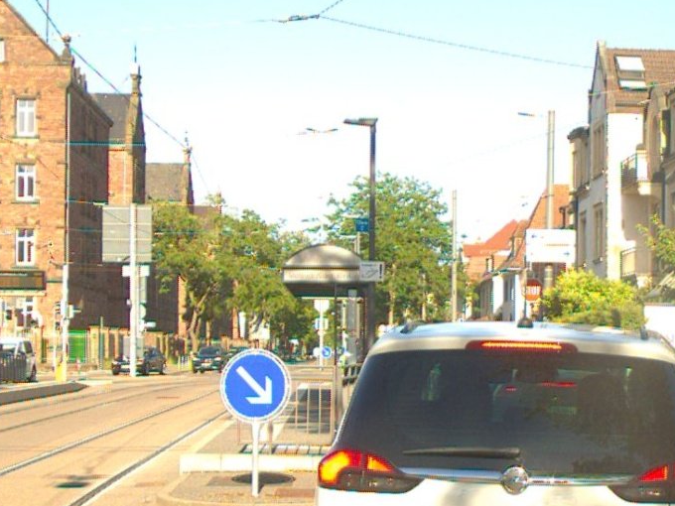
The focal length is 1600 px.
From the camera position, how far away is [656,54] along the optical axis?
227ft

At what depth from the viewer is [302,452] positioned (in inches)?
722

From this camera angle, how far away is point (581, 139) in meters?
75.0

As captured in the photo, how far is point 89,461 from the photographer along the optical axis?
2143cm

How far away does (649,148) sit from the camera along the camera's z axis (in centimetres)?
6596

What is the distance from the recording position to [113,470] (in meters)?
19.8

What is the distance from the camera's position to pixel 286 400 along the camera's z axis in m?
15.0

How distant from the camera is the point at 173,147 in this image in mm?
34853

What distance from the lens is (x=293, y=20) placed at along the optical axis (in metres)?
21.5
